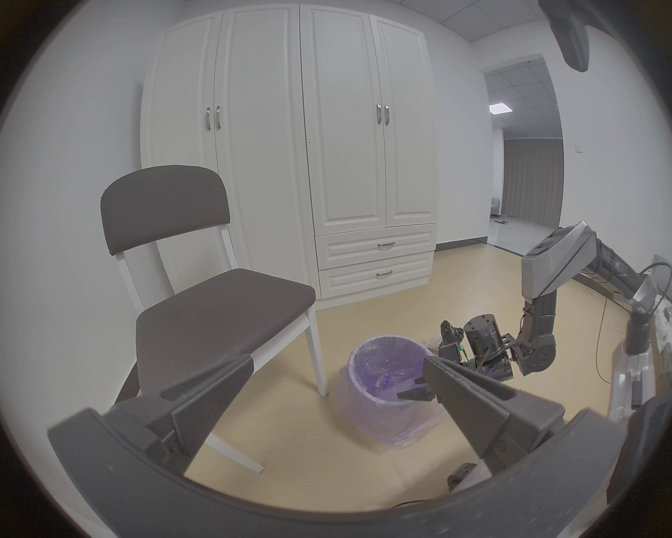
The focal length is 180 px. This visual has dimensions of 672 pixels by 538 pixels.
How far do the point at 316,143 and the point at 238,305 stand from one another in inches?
29.56

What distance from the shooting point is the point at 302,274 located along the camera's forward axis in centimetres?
93.9

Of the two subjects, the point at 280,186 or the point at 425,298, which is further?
the point at 425,298

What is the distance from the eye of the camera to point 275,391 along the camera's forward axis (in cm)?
58.6

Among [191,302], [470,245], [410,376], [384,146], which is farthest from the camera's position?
[470,245]

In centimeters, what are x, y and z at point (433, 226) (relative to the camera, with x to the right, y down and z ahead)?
(63.1, -27.7, 106.5)

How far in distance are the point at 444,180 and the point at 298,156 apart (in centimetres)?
161.1

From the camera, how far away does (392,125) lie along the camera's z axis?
765mm

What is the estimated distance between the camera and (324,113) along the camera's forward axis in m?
0.669

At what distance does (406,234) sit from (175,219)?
3.524 feet

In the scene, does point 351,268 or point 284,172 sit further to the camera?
point 351,268

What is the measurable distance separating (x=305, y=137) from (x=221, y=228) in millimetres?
535

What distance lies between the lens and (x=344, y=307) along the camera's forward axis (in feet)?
3.560

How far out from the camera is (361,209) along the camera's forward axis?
89.9cm

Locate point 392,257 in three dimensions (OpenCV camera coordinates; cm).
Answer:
(33.8, -7.2, 105.9)

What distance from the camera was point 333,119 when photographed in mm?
691

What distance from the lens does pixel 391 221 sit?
97.1 cm

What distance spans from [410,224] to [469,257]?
118.8cm

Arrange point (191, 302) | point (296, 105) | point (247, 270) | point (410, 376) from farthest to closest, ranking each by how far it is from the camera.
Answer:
point (296, 105)
point (247, 270)
point (410, 376)
point (191, 302)

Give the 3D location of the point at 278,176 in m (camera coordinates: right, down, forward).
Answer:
(-0.252, -0.415, 0.730)

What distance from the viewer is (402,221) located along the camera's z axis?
988 mm

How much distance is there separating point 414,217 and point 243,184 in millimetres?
920

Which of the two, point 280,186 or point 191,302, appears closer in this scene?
point 191,302
